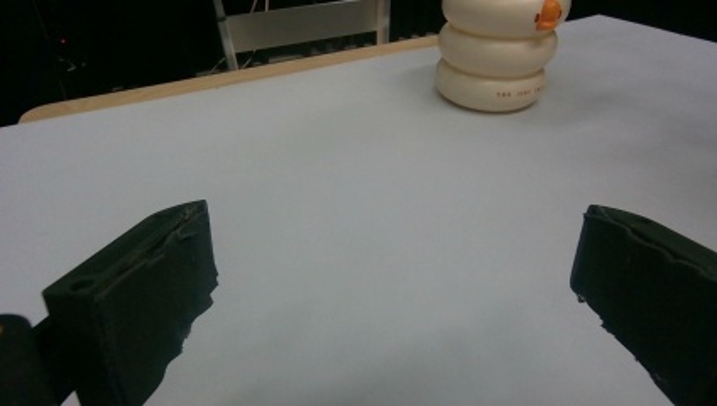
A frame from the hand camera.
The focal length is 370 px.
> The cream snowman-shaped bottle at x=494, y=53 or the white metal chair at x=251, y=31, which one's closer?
cream snowman-shaped bottle
